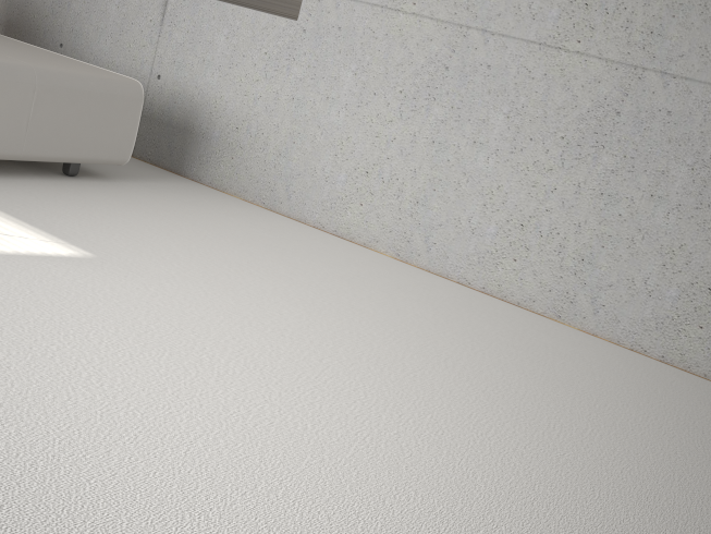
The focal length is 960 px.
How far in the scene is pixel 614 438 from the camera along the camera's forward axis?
9.90 ft

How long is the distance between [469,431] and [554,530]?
52 cm

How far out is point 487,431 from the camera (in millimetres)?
2795

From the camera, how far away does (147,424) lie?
7.42ft

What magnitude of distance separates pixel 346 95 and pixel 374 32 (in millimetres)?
350

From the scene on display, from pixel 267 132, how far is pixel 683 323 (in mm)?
2371

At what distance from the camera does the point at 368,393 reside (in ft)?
9.31

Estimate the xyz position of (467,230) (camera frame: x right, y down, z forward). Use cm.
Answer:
(54, -18, 460)

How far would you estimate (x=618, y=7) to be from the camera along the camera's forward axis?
4.16m

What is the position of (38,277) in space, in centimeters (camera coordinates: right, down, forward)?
(-101, 3, 309)

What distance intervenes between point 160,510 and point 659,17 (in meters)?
3.14

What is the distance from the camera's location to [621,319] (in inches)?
167

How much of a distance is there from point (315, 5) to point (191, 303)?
7.61 ft

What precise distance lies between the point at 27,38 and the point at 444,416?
4501 millimetres

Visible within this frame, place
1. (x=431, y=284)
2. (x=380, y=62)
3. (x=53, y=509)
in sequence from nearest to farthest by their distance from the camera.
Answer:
(x=53, y=509) < (x=431, y=284) < (x=380, y=62)

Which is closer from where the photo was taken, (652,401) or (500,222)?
(652,401)

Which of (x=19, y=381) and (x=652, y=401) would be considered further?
(x=652, y=401)

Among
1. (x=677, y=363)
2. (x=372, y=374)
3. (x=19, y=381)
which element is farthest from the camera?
(x=677, y=363)

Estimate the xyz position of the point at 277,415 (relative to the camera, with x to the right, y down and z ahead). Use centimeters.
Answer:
(-20, 38, 251)

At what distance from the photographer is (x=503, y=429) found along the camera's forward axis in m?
2.84

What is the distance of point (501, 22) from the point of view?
14.6 feet

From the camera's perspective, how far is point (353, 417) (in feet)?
8.62
